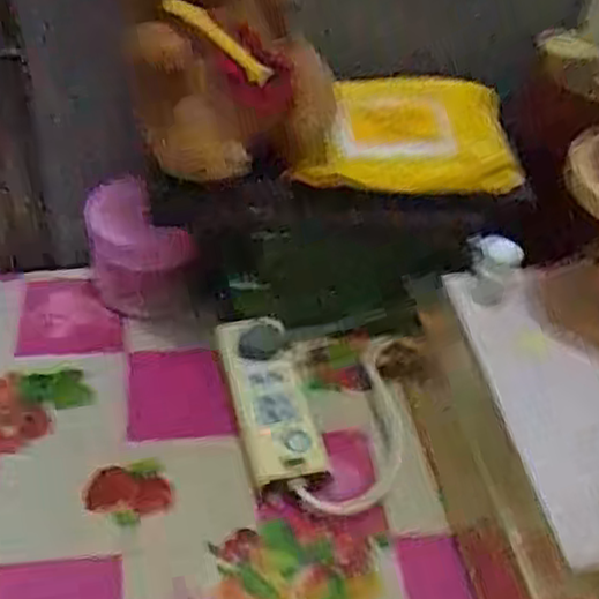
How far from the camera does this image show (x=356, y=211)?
702 mm

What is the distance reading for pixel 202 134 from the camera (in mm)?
662

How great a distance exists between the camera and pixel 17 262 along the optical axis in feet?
2.864

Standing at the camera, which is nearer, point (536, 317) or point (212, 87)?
point (212, 87)

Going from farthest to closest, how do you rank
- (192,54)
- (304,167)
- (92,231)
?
(92,231) > (304,167) > (192,54)

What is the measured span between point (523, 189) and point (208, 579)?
1.270 ft

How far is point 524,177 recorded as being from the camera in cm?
70.9

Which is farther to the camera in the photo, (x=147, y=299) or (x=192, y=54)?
(x=147, y=299)

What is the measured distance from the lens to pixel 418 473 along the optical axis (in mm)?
689

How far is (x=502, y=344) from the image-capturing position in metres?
0.714

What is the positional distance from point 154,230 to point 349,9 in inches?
9.39

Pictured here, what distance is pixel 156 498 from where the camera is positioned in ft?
2.125

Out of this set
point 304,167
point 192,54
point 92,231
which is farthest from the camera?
point 92,231

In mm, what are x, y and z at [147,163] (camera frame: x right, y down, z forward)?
(-124, -111, 710)

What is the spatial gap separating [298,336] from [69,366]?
0.200 meters

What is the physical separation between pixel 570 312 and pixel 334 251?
7.56 inches

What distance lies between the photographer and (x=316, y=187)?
684 millimetres

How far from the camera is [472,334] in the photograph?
713mm

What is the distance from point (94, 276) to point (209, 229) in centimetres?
12.9

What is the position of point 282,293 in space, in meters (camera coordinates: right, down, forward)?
(-0.015, -0.005, 0.747)

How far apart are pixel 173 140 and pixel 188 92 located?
0.051 metres

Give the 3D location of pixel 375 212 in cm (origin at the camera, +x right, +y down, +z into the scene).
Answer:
(6.1, -6.9, 70.6)
